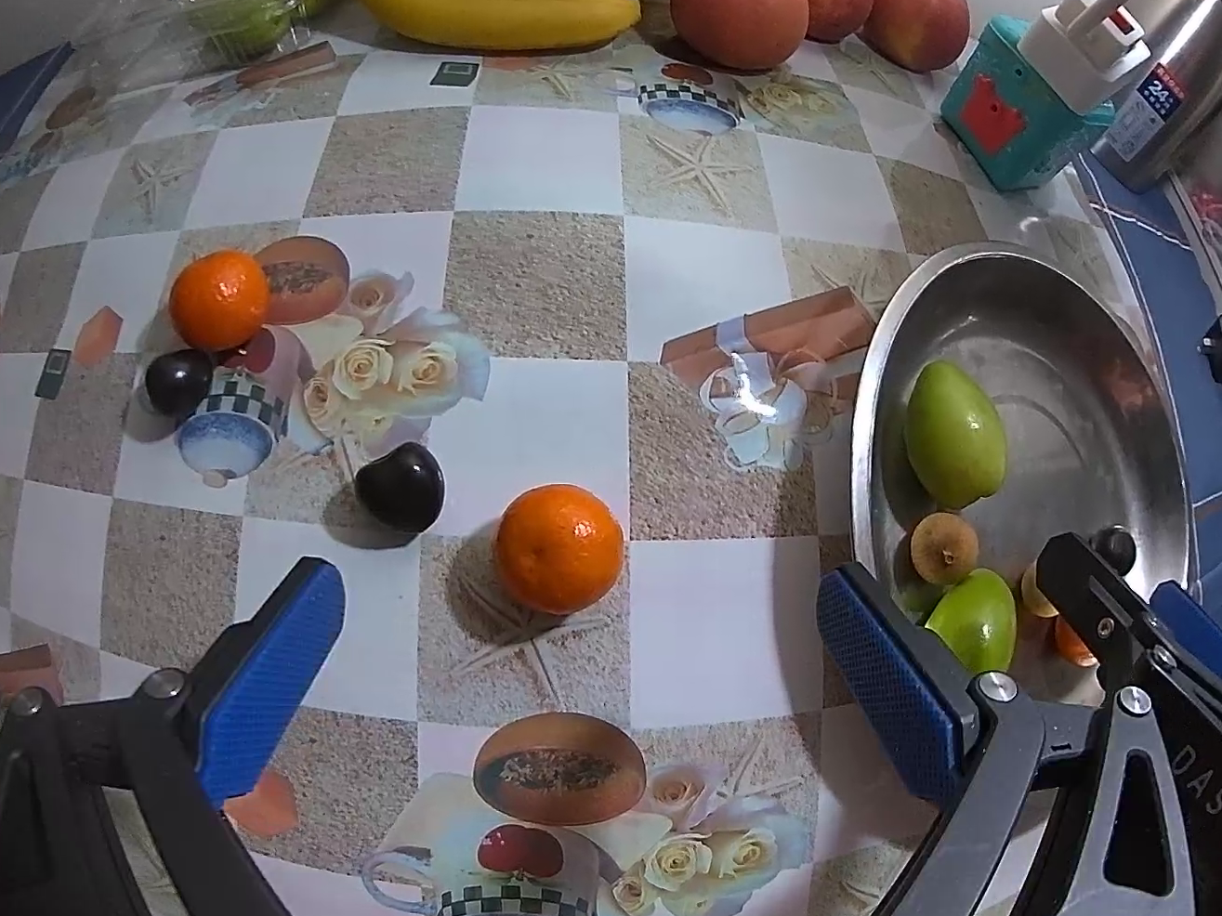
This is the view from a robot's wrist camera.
Measure the width of the mandarin from the image. 36 mm.
Distance between the dark plum @ (401, 487) and the mandarin @ (559, 547) please 50 mm.
